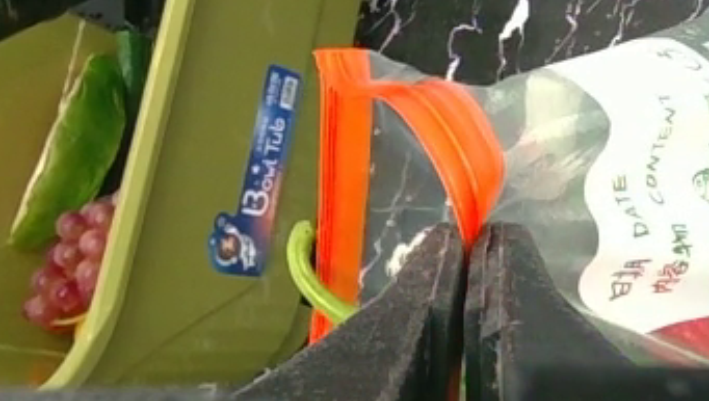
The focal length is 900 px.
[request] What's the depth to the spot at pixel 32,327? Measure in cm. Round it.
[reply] I'd say 64 centimetres.
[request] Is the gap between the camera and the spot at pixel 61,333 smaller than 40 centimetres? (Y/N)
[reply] N.
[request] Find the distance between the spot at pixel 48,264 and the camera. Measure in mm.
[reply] Somewhere near 614 millimetres.
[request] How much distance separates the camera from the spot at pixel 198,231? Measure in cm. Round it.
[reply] It's about 49 centimetres away.
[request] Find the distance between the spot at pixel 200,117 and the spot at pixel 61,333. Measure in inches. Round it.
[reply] ~9 inches
